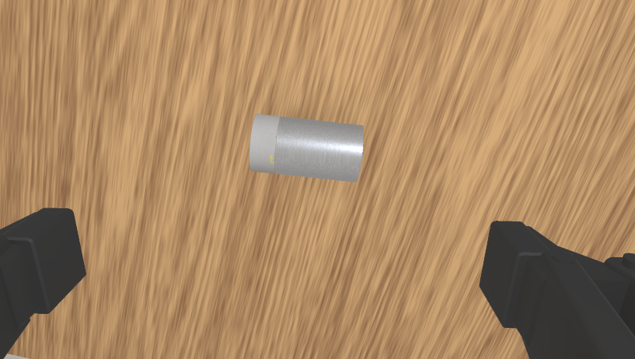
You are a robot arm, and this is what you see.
* **camera distance the point at (189,311) minus the battery at pixel (306,148) (cm):** 7.0
* **sensor-to-point at (384,116) distance (cm):** 24.8
* **closer: the point at (411,54) or the point at (406,283):** point at (411,54)
* **additional distance the point at (171,262) beyond the point at (56,40) (cm):** 4.2
* **camera-to-point at (225,5) distance (cm):** 23.1
* **real distance the point at (406,283) to the battery at pixel (306,148) (cm):** 12.5
* **the point at (384,116) → the point at (189,311) length (cm):** 19.0
